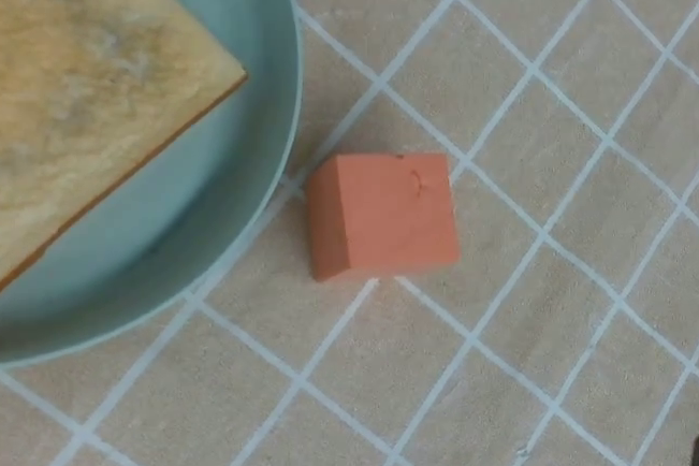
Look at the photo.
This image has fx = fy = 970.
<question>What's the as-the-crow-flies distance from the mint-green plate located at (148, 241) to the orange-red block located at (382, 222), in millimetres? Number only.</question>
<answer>70</answer>
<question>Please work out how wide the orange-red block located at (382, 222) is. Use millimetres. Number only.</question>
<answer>45</answer>
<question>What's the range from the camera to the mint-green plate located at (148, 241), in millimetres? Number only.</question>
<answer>291</answer>
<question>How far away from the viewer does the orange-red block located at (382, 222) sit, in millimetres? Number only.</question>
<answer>289</answer>
